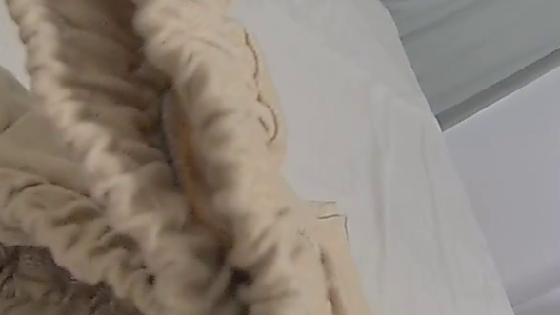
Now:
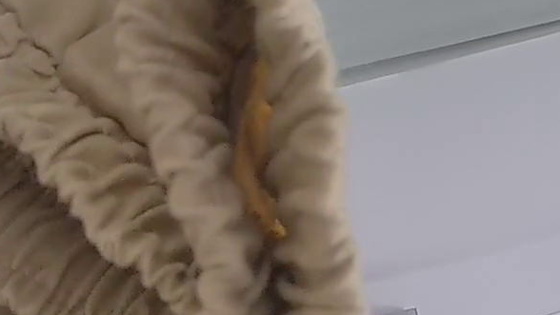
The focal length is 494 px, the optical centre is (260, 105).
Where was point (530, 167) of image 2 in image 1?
out of view
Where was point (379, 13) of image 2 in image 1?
[530, 15]
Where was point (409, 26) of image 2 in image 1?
out of view
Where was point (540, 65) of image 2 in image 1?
out of view
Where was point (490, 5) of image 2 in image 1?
out of view
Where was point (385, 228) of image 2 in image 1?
out of view
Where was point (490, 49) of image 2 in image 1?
out of view
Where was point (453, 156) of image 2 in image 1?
out of view
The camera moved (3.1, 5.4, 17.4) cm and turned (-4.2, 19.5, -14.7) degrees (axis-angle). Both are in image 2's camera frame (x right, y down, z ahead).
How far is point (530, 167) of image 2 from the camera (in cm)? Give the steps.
Same point in image 1: out of view, so can't triangulate
Depth ≈ 194.2 cm
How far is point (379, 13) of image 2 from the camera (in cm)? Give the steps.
Same point in image 1: (530, 15)
Lens distortion: too large to triangulate
Depth ≈ 179.5 cm
